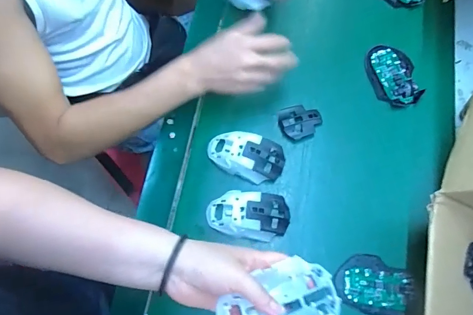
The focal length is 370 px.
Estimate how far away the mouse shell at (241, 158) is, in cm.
55.2
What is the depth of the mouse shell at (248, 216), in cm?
52.2
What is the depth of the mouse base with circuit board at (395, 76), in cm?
60.2
